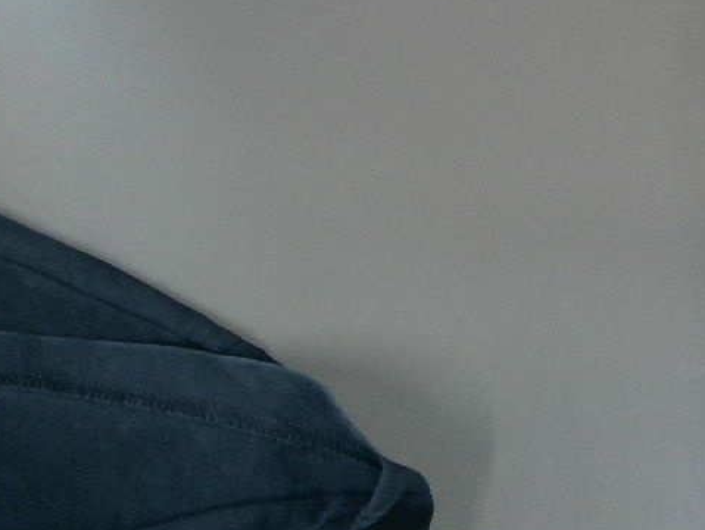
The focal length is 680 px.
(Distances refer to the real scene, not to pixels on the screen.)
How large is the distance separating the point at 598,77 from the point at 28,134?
0.230 meters

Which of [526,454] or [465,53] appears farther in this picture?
[465,53]

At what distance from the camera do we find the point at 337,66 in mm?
281

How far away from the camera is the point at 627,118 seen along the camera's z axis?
274 mm

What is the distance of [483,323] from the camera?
0.827ft

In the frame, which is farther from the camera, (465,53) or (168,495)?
(465,53)

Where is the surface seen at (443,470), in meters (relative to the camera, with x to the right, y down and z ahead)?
(0.032, 0.072, 0.239)

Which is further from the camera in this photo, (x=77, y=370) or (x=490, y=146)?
(x=490, y=146)

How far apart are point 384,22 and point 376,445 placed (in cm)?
17.2

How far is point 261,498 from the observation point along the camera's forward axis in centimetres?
22.7

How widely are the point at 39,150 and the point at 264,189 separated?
8.8 cm

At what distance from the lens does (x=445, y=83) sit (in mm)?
279

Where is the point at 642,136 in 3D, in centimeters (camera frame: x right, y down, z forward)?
(11.8, -5.2, 27.2)

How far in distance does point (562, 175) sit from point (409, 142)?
6.2 centimetres

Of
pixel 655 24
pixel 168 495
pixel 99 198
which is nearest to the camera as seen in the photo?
pixel 168 495

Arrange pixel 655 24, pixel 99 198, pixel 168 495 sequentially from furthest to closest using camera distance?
pixel 655 24, pixel 99 198, pixel 168 495

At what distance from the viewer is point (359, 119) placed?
0.899 feet

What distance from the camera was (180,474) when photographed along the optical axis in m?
0.229

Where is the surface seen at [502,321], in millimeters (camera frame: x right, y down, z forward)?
(56, 21, 252)

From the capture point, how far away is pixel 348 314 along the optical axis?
25.3 centimetres

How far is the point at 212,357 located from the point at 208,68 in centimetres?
11.9

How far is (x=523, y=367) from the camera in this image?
248 mm

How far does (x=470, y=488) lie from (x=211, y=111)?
6.86 inches
